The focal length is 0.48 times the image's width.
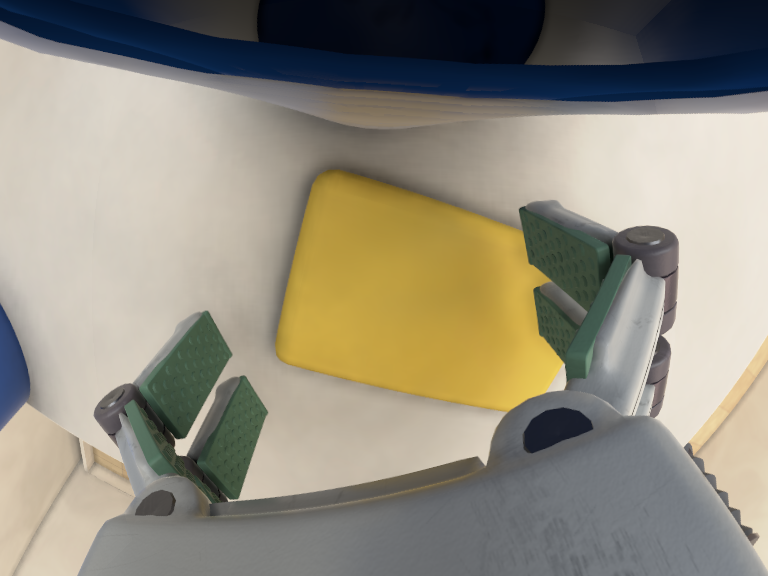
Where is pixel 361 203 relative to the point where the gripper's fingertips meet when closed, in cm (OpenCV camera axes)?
(-0.6, -4.3, 0.5)

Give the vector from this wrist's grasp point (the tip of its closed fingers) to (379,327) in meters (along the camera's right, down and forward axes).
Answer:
(0.000, 0.004, 0.026)

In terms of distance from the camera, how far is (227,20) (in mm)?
85

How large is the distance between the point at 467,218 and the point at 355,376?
0.084 metres

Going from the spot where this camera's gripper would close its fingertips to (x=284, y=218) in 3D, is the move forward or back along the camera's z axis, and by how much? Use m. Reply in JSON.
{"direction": "forward", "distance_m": 0.018}

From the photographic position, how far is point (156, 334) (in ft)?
0.548

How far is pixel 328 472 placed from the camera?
21.0 centimetres

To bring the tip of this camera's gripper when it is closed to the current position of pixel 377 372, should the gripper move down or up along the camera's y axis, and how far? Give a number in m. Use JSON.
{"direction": "down", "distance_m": 0.025}

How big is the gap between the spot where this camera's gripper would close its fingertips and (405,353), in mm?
37

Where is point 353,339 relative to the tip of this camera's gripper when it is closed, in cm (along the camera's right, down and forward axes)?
(-1.1, 0.9, 2.7)

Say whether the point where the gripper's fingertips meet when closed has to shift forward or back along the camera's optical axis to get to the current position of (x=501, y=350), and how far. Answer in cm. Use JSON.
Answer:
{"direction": "forward", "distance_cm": 3.3}

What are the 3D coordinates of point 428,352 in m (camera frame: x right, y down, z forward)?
(0.019, 0.028, 0.160)

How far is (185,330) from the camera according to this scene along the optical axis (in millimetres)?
111

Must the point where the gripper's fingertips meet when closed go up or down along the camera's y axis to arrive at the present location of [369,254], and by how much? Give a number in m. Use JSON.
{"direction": "up", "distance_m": 0.025}

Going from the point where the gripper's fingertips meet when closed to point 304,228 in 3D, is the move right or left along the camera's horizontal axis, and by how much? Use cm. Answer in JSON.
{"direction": "left", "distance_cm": 2.8}

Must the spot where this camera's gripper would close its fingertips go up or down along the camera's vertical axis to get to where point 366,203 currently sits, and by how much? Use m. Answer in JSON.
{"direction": "up", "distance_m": 0.043}

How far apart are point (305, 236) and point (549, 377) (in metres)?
0.133

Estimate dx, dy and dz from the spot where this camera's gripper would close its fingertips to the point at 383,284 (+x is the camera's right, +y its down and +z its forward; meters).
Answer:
(0.002, -0.014, 0.018)

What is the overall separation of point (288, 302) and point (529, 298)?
0.102 m

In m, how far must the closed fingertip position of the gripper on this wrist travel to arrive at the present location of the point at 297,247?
0.045
